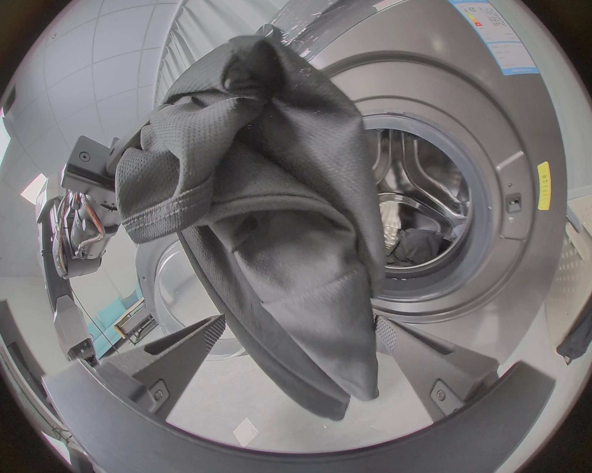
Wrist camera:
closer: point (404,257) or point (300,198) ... Point (300,198)
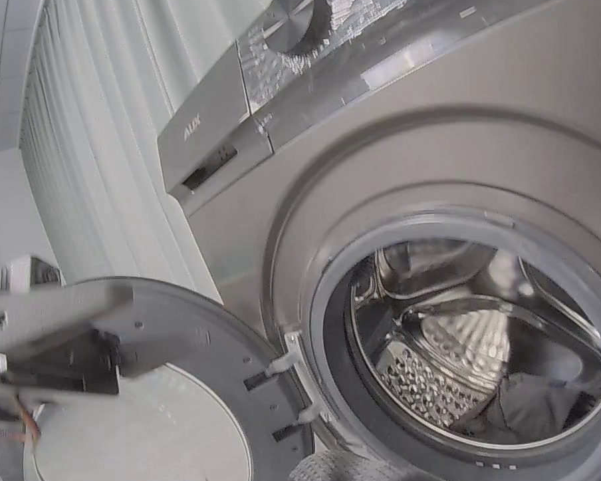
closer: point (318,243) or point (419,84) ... Point (419,84)
